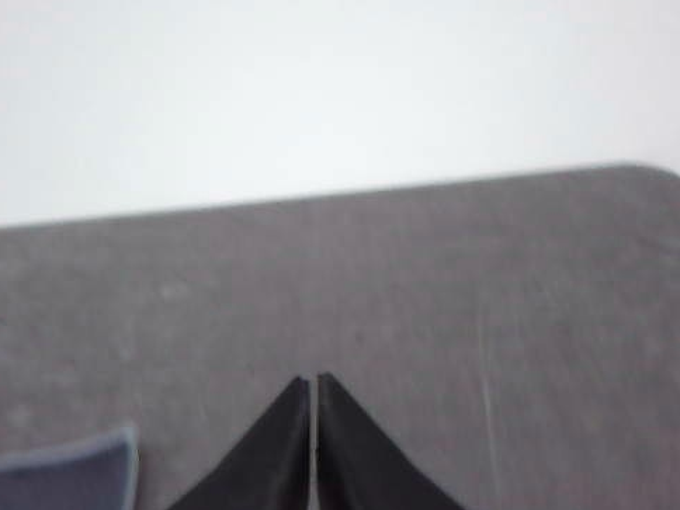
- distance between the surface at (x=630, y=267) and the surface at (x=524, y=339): 14.4 cm
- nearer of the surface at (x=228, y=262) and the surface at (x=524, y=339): the surface at (x=524, y=339)
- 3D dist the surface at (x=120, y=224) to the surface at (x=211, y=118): 16.3 cm
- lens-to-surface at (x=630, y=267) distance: 55.7 cm
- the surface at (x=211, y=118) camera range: 70.1 cm
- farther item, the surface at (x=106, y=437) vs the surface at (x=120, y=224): the surface at (x=120, y=224)
